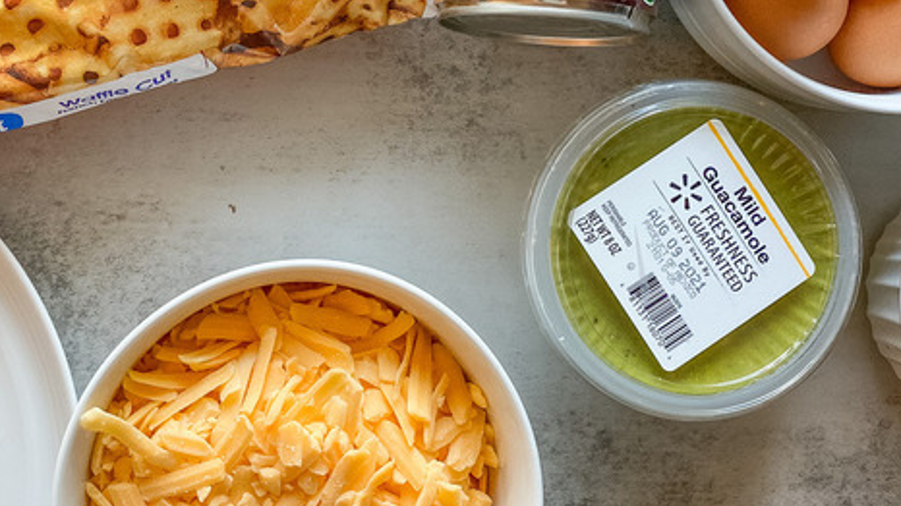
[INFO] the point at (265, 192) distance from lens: 53.3 cm
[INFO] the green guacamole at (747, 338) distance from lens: 49.7 cm
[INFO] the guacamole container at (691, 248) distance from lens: 48.6 cm
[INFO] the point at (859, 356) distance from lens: 53.6 cm
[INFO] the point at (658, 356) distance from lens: 48.7 cm
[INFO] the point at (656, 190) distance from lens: 49.1 cm
